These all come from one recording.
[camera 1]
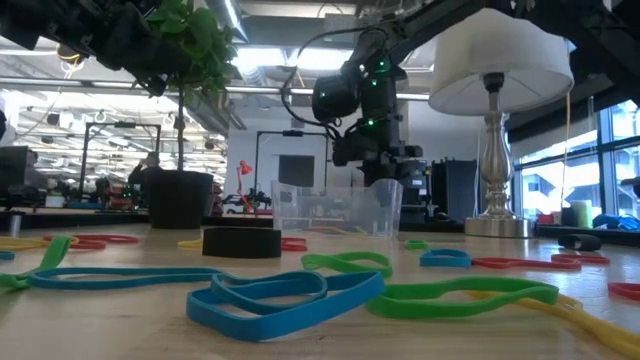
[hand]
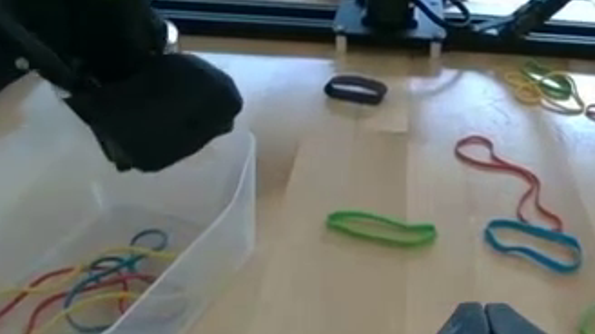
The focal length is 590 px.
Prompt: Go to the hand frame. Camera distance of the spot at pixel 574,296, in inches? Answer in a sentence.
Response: That's 13.8 inches.

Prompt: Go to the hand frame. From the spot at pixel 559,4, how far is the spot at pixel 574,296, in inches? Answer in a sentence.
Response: The distance is about 16.1 inches.

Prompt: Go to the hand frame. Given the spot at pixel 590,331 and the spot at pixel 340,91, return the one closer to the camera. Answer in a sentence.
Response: It looks like the spot at pixel 590,331 is nearer.

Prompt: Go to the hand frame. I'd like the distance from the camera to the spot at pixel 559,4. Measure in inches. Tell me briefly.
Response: Around 25.1 inches.

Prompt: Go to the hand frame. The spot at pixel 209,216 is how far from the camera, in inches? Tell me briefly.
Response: 17.3 inches or so.

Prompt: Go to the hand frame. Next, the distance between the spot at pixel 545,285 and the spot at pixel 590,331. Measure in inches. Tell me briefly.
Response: 1.7 inches or so.

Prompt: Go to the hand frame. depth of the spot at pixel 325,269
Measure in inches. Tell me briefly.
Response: About 15.2 inches.

